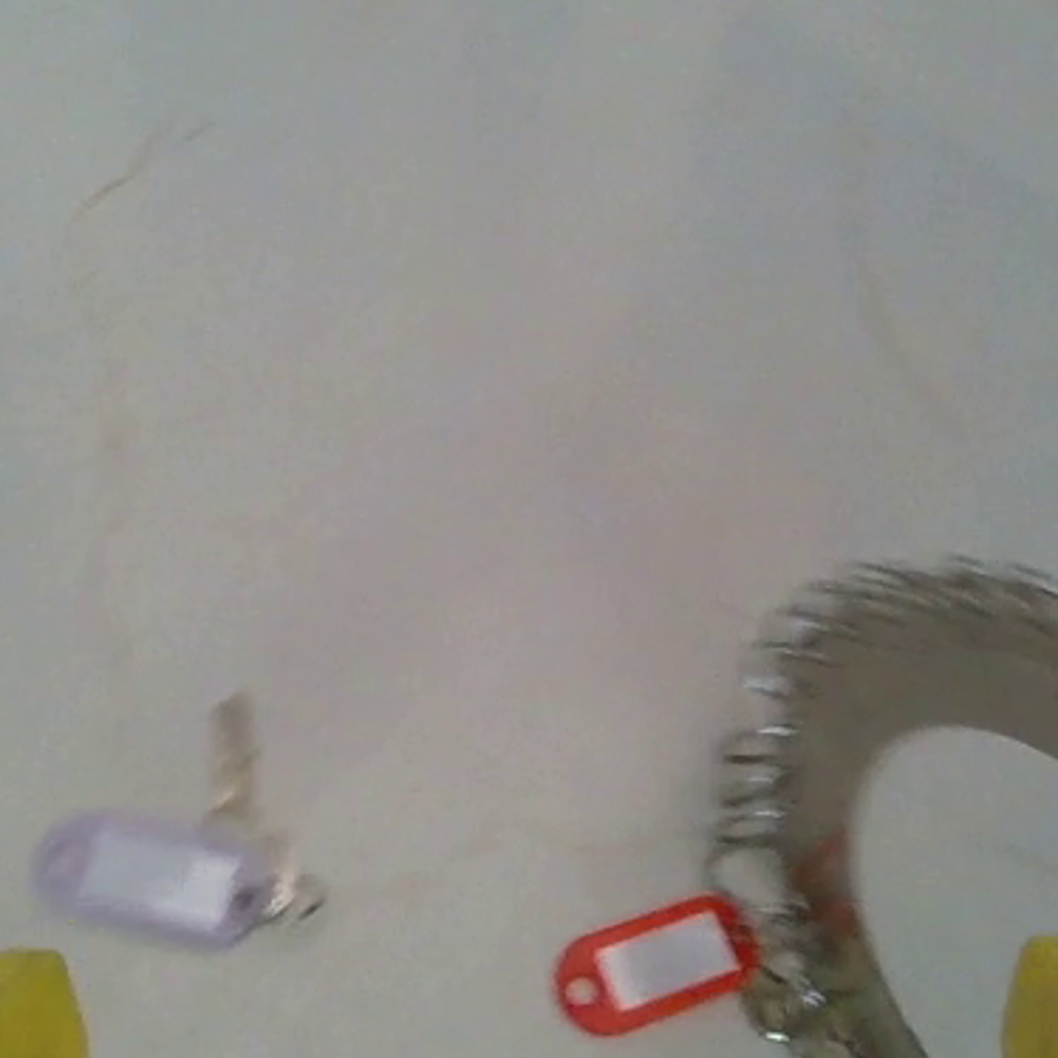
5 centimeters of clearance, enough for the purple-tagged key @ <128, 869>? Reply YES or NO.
YES
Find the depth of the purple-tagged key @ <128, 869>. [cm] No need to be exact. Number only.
24
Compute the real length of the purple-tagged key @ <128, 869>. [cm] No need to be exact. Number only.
5
